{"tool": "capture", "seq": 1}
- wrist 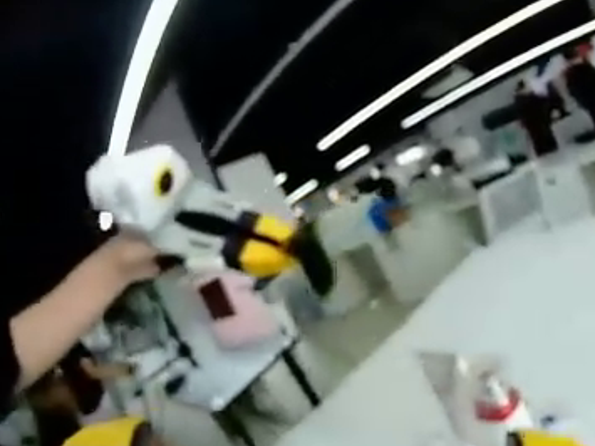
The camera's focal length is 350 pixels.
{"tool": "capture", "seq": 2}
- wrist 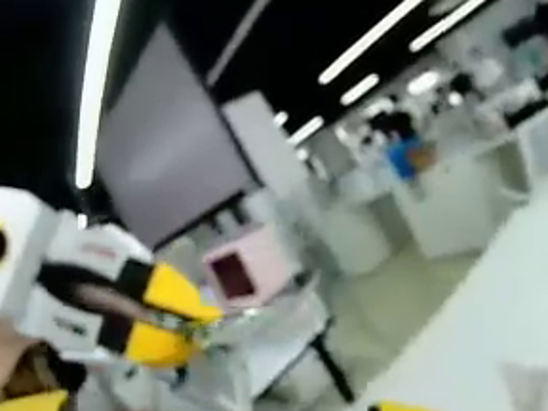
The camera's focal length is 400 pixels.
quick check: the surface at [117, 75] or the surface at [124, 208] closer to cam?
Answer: The surface at [124, 208].
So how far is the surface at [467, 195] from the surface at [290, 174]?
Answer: 2.410 meters.
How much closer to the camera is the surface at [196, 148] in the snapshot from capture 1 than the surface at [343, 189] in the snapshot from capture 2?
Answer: 3.030 meters.
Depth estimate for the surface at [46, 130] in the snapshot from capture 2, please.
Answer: 3.176 meters.
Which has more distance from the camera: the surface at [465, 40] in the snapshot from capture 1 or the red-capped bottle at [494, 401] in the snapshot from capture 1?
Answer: The surface at [465, 40] in the snapshot from capture 1.
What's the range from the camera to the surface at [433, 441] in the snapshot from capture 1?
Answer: 0.259 meters.
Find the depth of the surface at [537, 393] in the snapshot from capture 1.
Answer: 0.361 meters.
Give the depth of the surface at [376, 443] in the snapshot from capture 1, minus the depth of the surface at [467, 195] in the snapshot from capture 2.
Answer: -2.104 meters.
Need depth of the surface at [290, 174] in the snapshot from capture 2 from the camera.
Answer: 4.670 meters.
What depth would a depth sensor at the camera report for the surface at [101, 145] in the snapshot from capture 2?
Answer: 1.070 meters.
